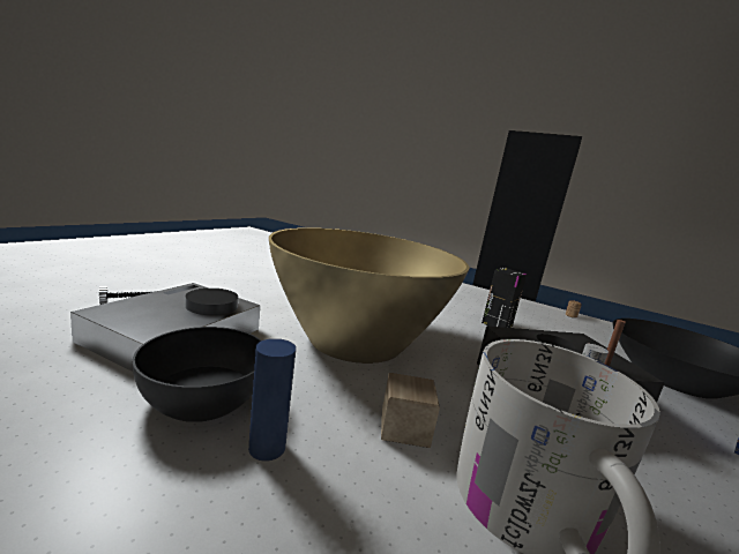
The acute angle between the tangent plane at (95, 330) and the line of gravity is 1 deg.
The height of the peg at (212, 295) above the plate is 1 centimetre.
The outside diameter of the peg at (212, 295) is 5 centimetres.
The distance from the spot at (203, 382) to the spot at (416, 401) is 16 centimetres.
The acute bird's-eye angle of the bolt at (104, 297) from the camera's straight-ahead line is 57 deg.
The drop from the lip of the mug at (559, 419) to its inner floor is 8 centimetres.
